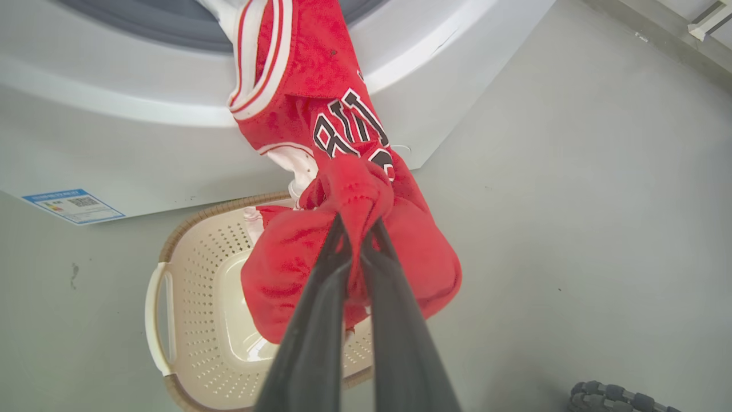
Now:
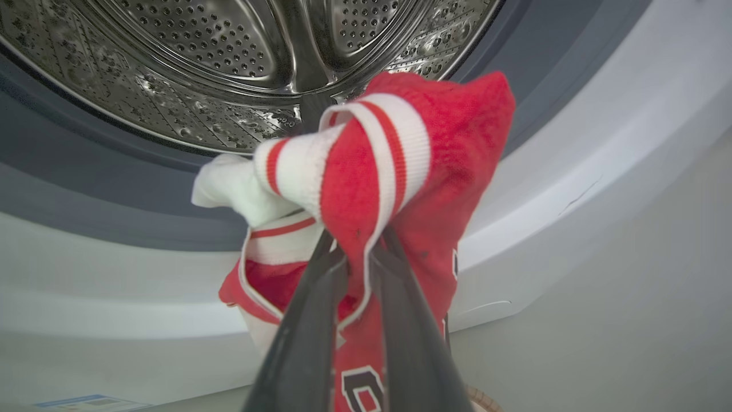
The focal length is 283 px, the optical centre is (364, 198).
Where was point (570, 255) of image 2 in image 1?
[446, 105]
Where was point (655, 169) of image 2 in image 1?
[495, 27]
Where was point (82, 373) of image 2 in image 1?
[52, 176]
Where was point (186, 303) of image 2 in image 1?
[142, 105]
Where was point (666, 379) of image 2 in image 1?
[514, 219]
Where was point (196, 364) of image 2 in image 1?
[152, 176]
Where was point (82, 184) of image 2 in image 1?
out of view
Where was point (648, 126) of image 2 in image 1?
out of view
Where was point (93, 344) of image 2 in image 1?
[65, 137]
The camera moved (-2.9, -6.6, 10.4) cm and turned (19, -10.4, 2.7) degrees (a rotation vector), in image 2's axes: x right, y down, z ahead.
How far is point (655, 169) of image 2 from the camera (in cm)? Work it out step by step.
Match in image 1: (495, 27)
Lens distortion: too large to triangulate
Depth by eye ≈ 19.6 cm
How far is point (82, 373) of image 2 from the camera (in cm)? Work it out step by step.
Match in image 1: (52, 176)
Lens distortion: too large to triangulate
Depth by eye ≈ 25.1 cm
